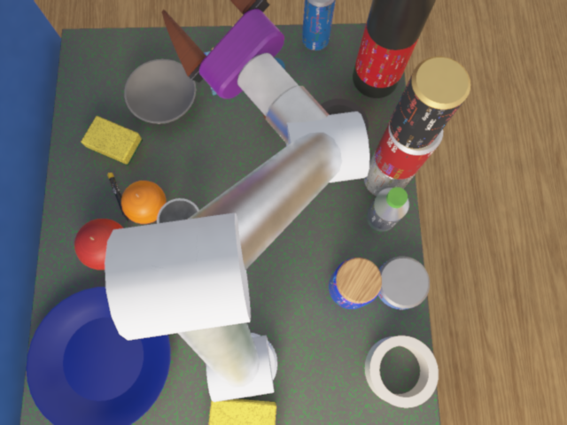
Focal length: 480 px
Between the can @ <429, 101> and the jar @ <355, 283>, the lens is nearest to the can.
The spot at <114, 417> has a depth from the camera of seventy-five centimetres.
Straight-line distance, the bowl @ <159, 91> to the can @ <429, 101>: fifty-five centimetres.
Relative to the camera, the bottle @ <387, 209> sits at a depth of seventy-five centimetres.
From where the picture was taken, the bowl @ <159, 91> is about ninety centimetres away.
The spot at <168, 230> appears at a camera distance of thirty centimetres.
Going straight from the bottle @ <387, 209> to the spot at <168, 230> covers fifty centimetres.
